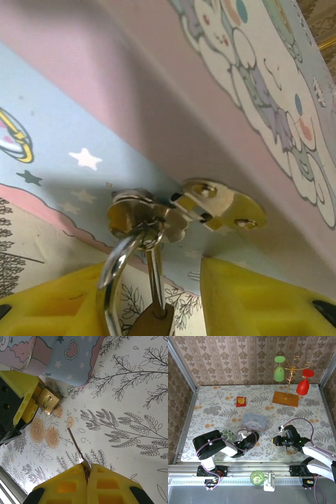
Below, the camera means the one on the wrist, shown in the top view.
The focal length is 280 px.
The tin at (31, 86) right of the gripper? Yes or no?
no
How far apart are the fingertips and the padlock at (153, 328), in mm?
about 18mm
